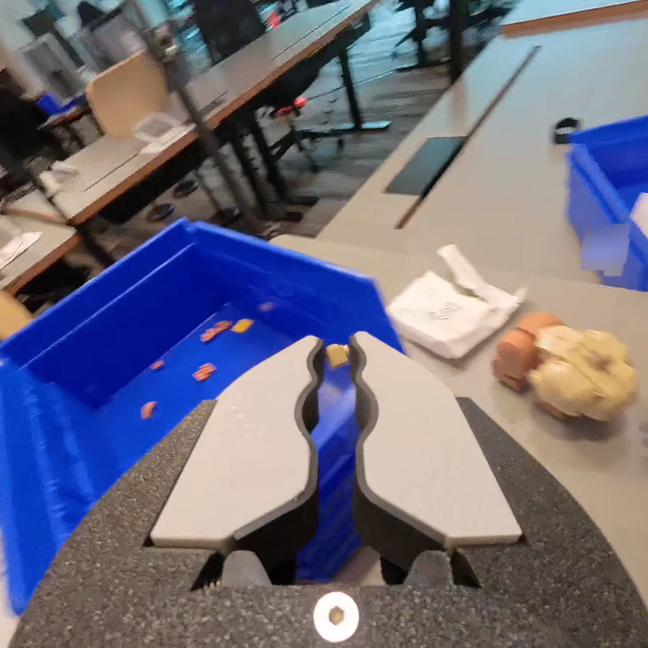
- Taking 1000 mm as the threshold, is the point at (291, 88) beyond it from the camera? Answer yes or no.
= Yes
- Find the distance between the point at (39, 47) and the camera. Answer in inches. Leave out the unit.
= 100.8
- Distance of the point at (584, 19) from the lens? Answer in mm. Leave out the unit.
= 1205
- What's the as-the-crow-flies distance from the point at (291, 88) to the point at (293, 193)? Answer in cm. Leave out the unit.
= 67.2
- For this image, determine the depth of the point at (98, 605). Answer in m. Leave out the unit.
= 0.051
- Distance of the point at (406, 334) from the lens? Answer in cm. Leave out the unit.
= 45.7
